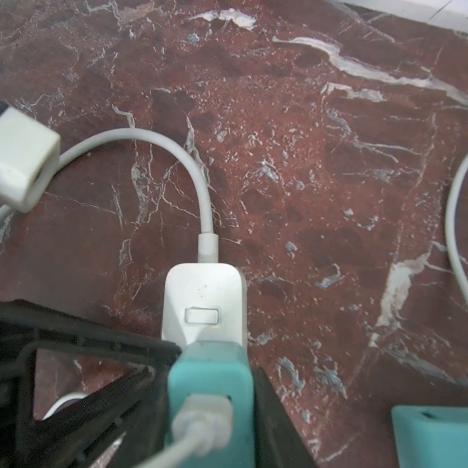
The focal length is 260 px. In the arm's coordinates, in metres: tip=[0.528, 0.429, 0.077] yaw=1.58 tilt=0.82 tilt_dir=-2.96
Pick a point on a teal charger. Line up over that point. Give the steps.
Teal charger: at (442, 436)
Spot straight below the gripper: (209, 380)
Error right in the image ≈ 0.086 m
Error up in the image ≈ -0.019 m
Image right, in the arm's axes = (cos(yaw), sin(yaw)) = (cos(1.58), sin(1.58)) = (-0.009, 1.000)
Image up, in the arm's axes = (-sin(yaw), cos(yaw)) = (-1.000, -0.009)
Move = error right × image right + error up × image up = 0.086 × (-0.009, 1.000) + (-0.019) × (-1.000, -0.009) = (0.018, 0.086) m
New position = tip + move = (0.528, 0.429) + (0.018, 0.086) = (0.546, 0.515) m
Length of the move = √(0.018² + 0.086²) = 0.088 m
Lined up before moving (within 0.02 m)? 0.088 ≥ 0.02, so no
